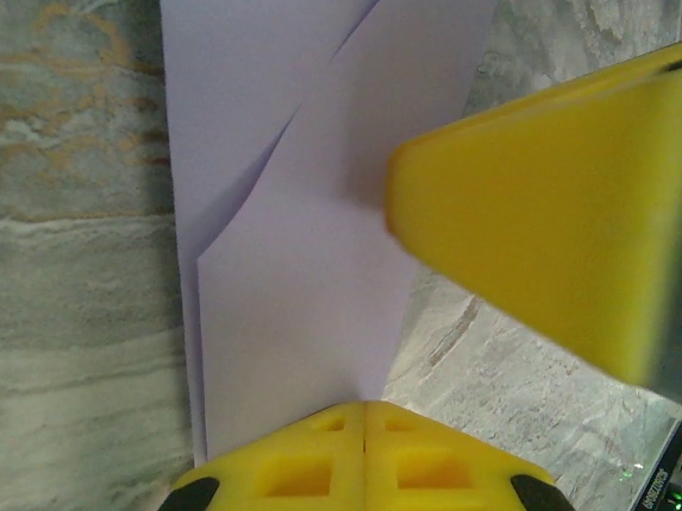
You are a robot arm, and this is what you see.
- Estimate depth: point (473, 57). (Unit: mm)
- It's about 105 millimeters away.
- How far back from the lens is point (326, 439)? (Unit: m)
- 0.074 meters or so.
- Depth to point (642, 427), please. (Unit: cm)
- About 28.2 centimeters from the camera.
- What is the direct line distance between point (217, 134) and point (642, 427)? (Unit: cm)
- It's about 32.2 centimeters.
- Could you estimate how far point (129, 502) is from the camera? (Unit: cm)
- 6.6 centimeters, roughly.
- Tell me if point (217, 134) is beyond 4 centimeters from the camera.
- Yes.
